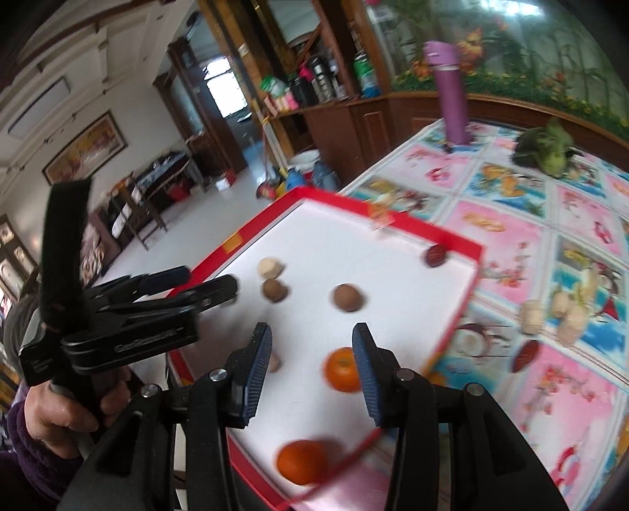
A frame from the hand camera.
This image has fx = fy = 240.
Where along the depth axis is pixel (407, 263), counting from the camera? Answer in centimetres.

Estimated at 22.3 cm.

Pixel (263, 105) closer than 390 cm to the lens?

Yep

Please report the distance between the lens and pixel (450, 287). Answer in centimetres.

19.0 cm from the camera.

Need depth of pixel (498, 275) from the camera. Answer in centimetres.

Roughly 18.0 cm.

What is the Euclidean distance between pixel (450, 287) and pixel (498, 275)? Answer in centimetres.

Around 5.6 cm.

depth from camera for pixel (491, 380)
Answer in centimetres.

Approximately 12.5 cm.

